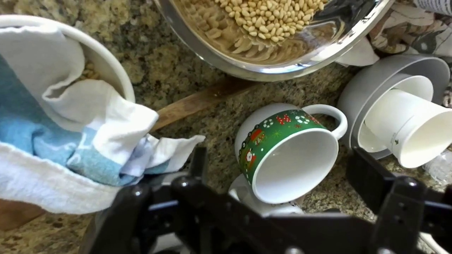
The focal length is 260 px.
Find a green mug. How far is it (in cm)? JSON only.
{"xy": [272, 138], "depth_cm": 27.9}
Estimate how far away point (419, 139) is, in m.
0.333
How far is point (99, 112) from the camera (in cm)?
23.0
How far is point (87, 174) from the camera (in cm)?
20.7
